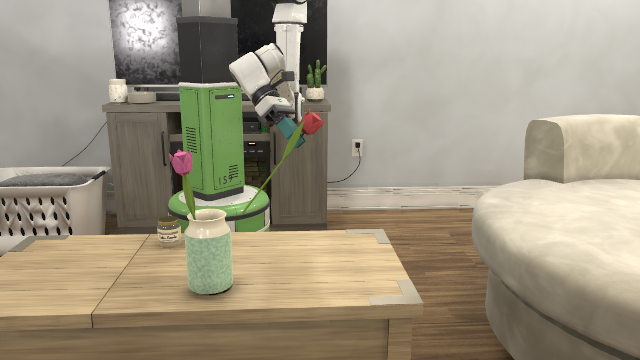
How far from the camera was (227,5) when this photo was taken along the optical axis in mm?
1796

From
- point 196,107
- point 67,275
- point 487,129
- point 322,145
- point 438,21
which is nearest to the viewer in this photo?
point 67,275

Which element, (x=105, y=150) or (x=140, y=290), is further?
(x=105, y=150)

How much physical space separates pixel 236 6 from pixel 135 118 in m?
0.843

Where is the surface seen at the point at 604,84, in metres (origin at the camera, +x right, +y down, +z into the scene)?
(1.898, -0.637, 3.289)

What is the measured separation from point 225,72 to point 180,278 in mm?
827

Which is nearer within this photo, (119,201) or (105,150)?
(119,201)

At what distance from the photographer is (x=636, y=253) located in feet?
4.415

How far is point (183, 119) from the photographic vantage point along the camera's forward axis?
1.854m

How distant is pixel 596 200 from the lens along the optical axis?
1831 mm

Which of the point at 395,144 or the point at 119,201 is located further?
the point at 395,144

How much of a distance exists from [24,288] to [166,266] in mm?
352

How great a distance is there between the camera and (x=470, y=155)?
3352 millimetres

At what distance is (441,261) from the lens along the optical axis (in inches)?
100.71

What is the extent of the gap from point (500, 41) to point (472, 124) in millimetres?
553

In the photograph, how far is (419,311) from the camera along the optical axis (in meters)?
1.208

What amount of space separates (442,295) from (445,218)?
1081 mm

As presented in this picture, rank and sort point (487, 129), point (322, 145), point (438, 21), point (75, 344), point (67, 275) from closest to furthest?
point (75, 344)
point (67, 275)
point (322, 145)
point (438, 21)
point (487, 129)

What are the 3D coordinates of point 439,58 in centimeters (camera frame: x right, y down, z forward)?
(76.9, -78.2, 317.2)

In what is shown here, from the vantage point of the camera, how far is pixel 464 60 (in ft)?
10.452

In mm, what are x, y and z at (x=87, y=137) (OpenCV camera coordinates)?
(-1485, -271, 3148)

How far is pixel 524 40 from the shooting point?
317.9 cm

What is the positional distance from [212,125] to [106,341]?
85.5 centimetres
